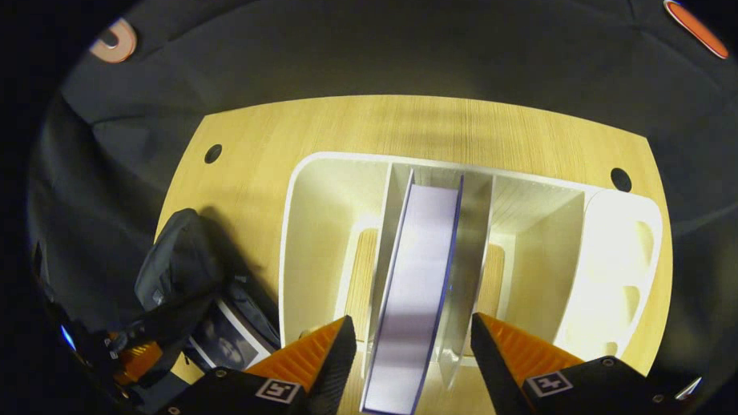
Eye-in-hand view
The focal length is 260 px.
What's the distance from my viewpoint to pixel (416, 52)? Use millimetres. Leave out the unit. 282
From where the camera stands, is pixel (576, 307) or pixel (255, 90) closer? pixel (576, 307)
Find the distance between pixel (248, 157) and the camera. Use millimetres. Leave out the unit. 474
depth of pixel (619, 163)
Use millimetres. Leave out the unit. 290
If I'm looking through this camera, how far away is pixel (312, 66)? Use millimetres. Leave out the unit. 348
